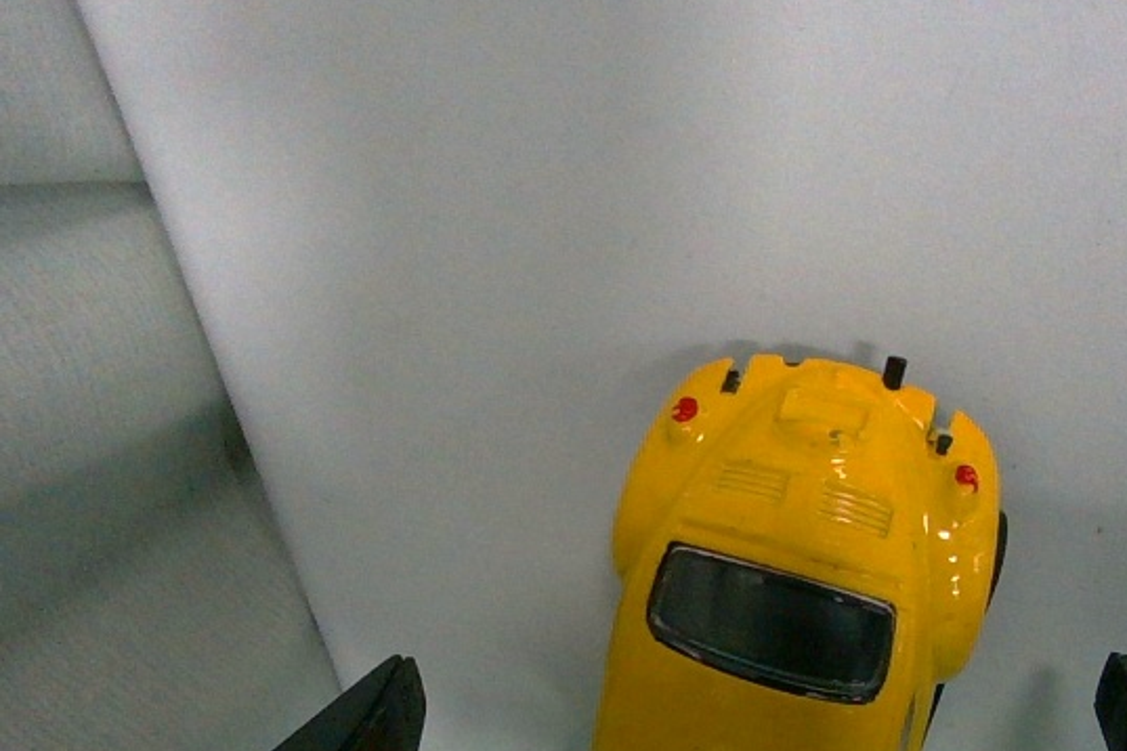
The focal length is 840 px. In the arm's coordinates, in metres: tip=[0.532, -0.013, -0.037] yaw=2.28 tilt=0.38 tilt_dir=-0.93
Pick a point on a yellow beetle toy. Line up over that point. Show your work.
Yellow beetle toy: pixel (788, 666)
Where the gripper would land: (744, 662)
Gap right in the image ≈ 0.007 m
Gap up in the image ≈ 0.010 m
Image right, in the arm's axes = (cos(yaw), sin(yaw)) = (cos(2.28), sin(2.28)) = (-0.651, 0.759)
Image up, in the arm's axes = (-sin(yaw), cos(yaw)) = (-0.759, -0.651)
Move = gap right · image right + gap up · image up = 0.007 · (-0.651, 0.759) + 0.010 · (-0.759, -0.651) = (-0.012, -0.001) m
New position = tip + move = (0.532, -0.013) + (-0.012, -0.001) = (0.520, -0.014) m
Distance to move = √((-0.012)² + (-0.001)²) = 0.012 m
Lined up before moving (within 0.02 m)? 0.012 < 0.02, so yes
